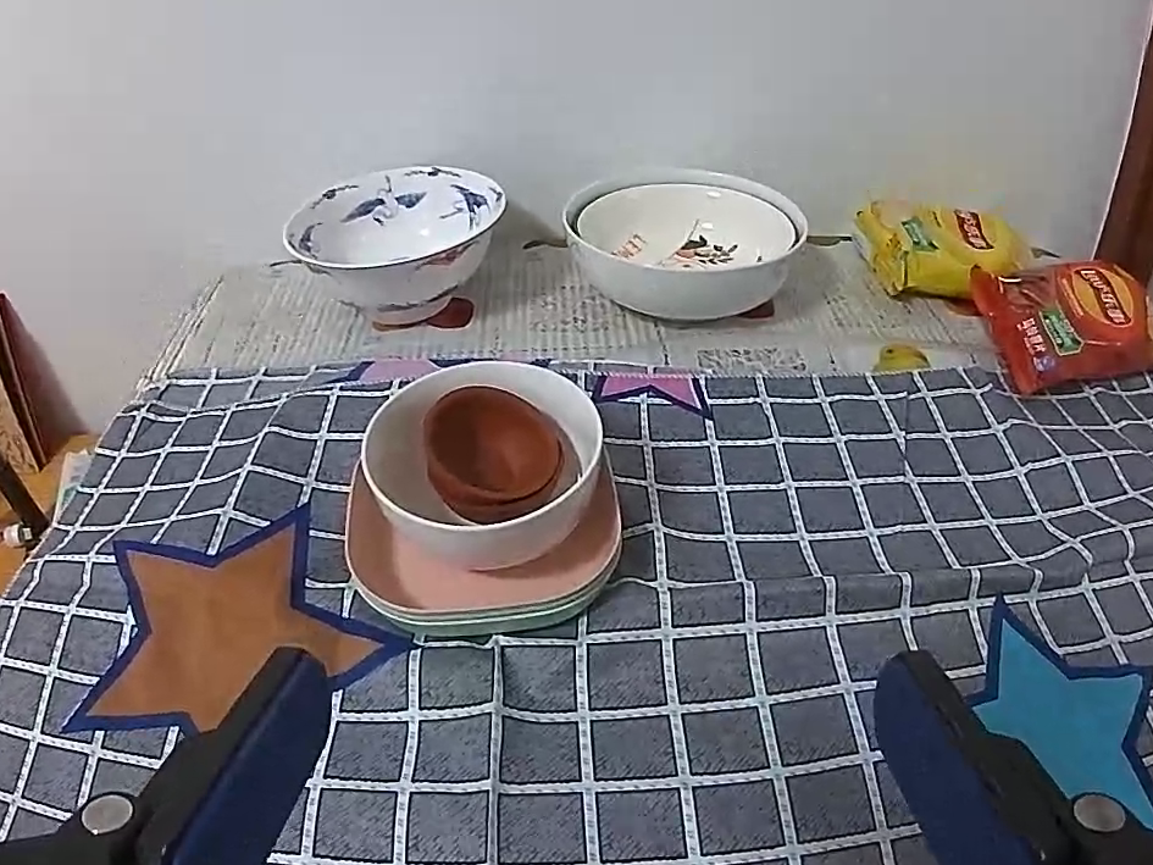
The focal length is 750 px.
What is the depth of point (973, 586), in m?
0.372
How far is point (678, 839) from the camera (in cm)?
29.1
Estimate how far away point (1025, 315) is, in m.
0.508
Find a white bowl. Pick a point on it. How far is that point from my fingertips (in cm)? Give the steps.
Where the fingertips would meet: pixel (602, 652), depth ≈ 13.1 cm
White bowl: pixel (394, 439), depth ≈ 38.3 cm
Forward = object depth - fingertip depth = 38.3 - 13.1 = 25.2 cm
Right of the fingertips ≈ -10.9 cm
Down from the fingertips ≈ -4.3 cm
Distance = sqrt(forward^2 + right^2 + down^2) = sqrt(25.2^2 + (-10.9)^2 + (-4.3)^2) = 27.8 cm
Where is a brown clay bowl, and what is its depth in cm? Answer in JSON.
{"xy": [495, 456], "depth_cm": 40.0}
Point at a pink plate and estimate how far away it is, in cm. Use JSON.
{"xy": [394, 572], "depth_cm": 37.4}
